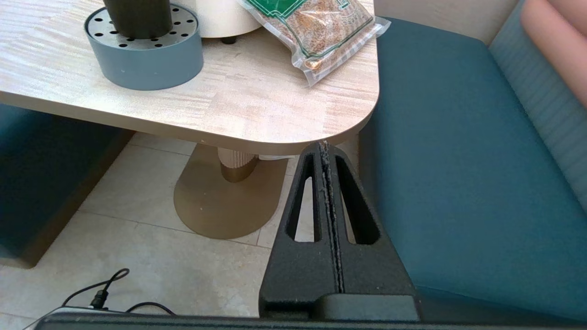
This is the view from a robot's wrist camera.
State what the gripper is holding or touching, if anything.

The gripper's fingers are closed and don't appear to be holding anything.

Work out how far the spot at pixel (307,226) is from the camera's viewpoint.

41.4 in

The spot at pixel (301,140): less than 21 in from camera? True or false?

true

For the table seen at (257,106) and the spot at pixel (115,277), whose distance to the camera is larger?

the spot at pixel (115,277)

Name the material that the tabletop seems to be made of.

Light wood or wood-look laminate

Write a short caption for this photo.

Robot gripper near a table in a booth

